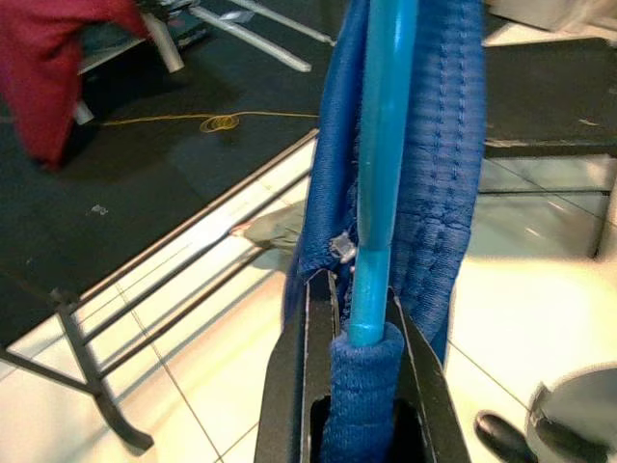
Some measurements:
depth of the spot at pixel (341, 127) Around 11.1 centimetres.
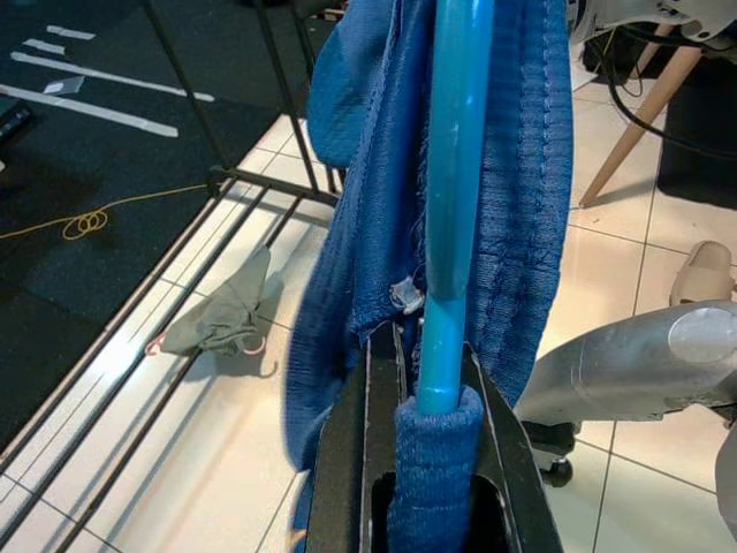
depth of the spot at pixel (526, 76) Around 11.8 centimetres.
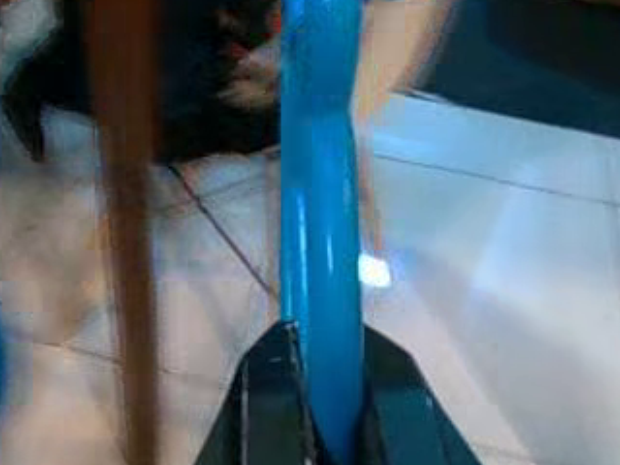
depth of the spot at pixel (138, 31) Around 55.0 centimetres.
